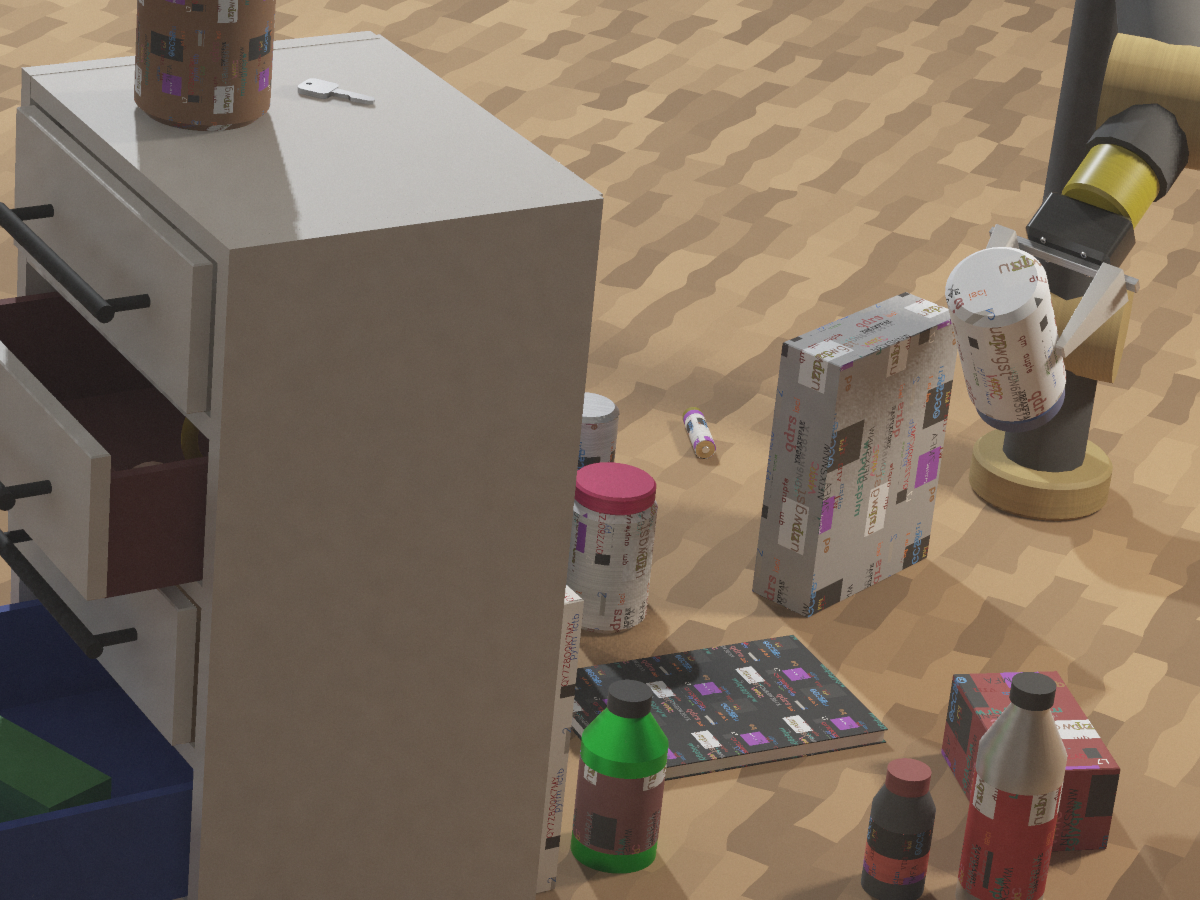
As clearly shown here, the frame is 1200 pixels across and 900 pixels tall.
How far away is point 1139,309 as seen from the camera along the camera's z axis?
3425mm

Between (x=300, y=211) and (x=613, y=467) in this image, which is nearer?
(x=300, y=211)

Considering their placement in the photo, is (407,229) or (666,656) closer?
(407,229)

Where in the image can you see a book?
[737, 705]

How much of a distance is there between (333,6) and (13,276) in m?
0.85

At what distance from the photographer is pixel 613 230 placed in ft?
11.43

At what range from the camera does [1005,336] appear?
2529 millimetres

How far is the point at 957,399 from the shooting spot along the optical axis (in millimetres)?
3199

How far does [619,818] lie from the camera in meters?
2.42

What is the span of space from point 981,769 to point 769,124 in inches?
59.10

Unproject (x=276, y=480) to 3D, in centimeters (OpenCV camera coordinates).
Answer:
(-18.4, 1.7, 202.7)

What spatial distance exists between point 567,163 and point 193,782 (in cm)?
161.8

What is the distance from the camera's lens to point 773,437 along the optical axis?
2771 mm

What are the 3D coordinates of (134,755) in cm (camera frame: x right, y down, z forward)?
(-29.8, 19.6, 228.6)

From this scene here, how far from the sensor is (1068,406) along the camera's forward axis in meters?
2.97

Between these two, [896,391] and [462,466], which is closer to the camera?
[462,466]

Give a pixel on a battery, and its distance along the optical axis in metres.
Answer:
[699,432], 3.047 metres

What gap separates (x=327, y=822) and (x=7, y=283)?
120.8cm

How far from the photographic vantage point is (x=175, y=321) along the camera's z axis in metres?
2.00
